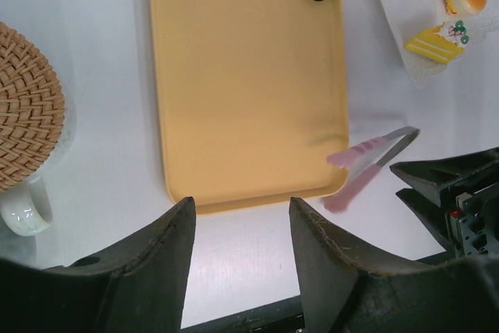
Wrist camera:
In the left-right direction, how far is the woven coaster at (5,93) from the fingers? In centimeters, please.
12.6 cm to the left
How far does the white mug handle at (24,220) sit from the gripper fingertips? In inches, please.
5.3 in
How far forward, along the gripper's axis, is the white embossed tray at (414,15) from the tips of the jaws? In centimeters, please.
35.1 cm
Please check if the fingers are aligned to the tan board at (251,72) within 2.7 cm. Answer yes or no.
no
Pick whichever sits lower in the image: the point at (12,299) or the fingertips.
the point at (12,299)
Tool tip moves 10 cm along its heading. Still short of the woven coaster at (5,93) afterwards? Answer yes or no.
no
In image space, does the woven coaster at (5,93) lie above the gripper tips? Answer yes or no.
yes
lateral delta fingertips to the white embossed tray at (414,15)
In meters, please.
0.242 m to the right
